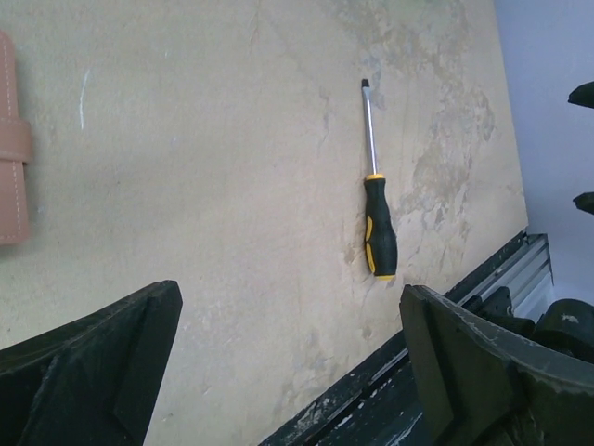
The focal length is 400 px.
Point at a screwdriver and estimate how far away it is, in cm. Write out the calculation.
Location: (379, 234)
Endpoints: (362, 80), (384, 279)
Apparent size = sqrt((384 - 362)^2 + (279 - 80)^2) = 200 px
True size: about 20.2 cm
Depth = focal length * true size / apparent size = 400 * 20.2 / 200 = 40.4 cm
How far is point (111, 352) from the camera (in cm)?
9.7
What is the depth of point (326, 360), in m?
0.362
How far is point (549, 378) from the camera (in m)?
0.064
